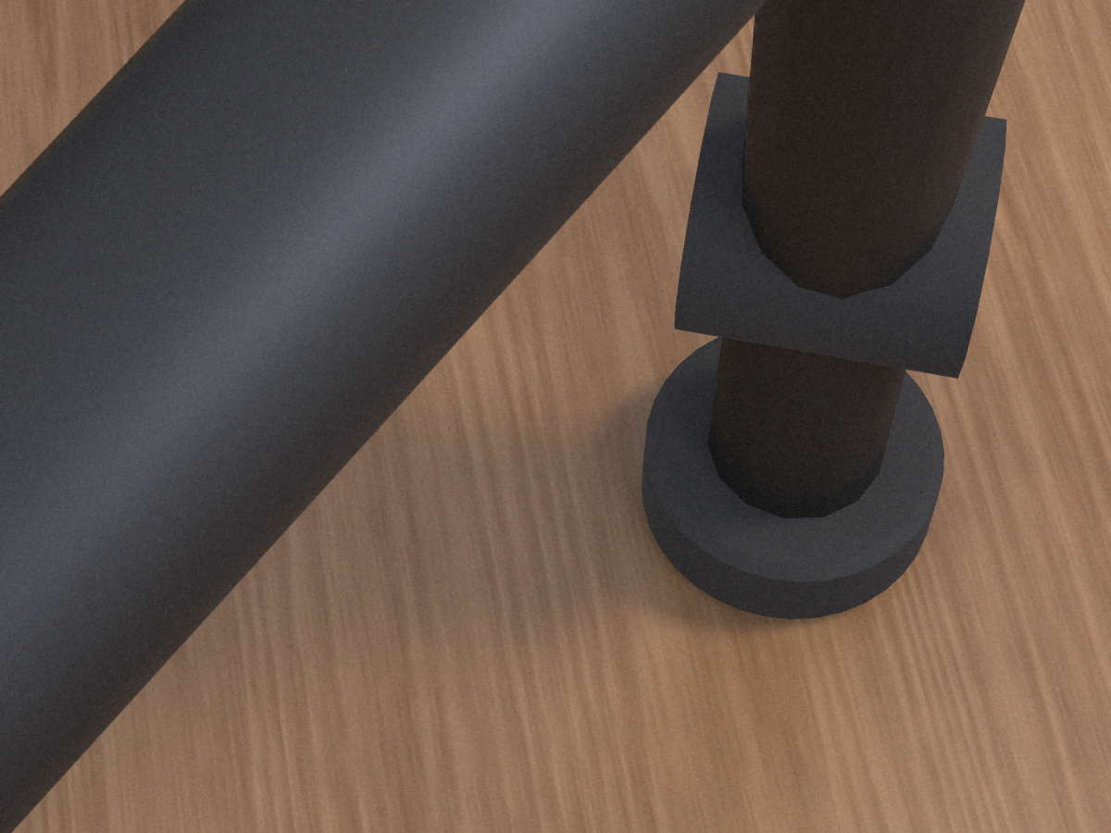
range the point at (936, 304) to the point at (906, 586) (cm) = 17.6
the point at (916, 378) distance to camera (cm) = 86.1
the point at (936, 304) camera range (cm) = 66.6
